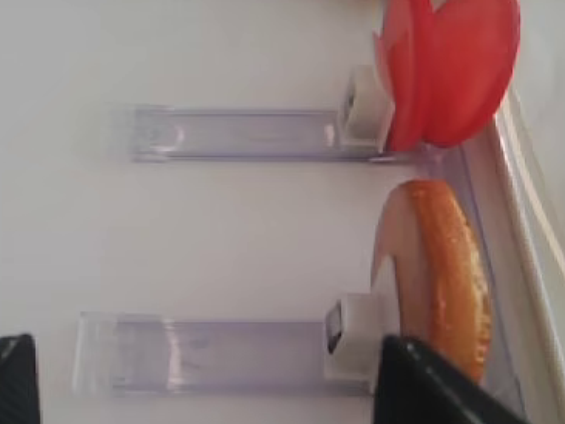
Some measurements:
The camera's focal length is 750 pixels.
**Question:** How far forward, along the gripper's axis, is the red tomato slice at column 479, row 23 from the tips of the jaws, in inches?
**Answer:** 9.7 in.

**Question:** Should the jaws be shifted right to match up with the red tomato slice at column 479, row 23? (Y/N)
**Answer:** Y.

